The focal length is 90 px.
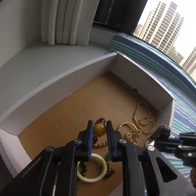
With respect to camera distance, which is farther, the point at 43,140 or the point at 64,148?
the point at 43,140

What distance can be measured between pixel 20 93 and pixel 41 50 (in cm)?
31.9

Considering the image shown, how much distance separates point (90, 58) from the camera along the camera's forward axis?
1.491 ft

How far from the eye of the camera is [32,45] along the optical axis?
0.45 meters

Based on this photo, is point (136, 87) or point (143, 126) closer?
point (143, 126)

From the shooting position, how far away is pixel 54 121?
0.772ft

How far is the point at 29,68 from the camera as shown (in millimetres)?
331

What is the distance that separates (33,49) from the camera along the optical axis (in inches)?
16.74

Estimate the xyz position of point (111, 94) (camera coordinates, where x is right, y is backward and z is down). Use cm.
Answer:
(4.8, -33.4, -1.1)

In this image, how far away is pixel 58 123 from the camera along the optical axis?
23.4 cm

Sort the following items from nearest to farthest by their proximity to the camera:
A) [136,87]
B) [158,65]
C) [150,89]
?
1. [150,89]
2. [136,87]
3. [158,65]

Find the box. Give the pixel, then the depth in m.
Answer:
(63,84), 0.231 m

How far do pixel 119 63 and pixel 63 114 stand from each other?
0.29m

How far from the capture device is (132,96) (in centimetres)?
35.6

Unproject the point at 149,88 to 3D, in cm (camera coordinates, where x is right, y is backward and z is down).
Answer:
(20.6, -33.0, -3.9)

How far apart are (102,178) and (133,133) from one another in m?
0.17

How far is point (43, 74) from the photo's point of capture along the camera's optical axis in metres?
0.33

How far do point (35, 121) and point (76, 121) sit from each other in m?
0.12
